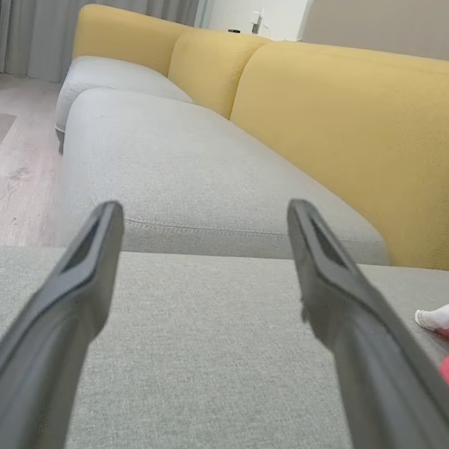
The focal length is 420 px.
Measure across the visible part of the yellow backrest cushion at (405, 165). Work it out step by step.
True size: about 41.5 cm
Edge pixels: (389, 249), (426, 58)
Size in pixels = sqrt((426 - 389)^2 + (249 - 58)^2) = 195 px
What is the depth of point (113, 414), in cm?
23.5
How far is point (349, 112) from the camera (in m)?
1.01
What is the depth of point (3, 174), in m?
1.43
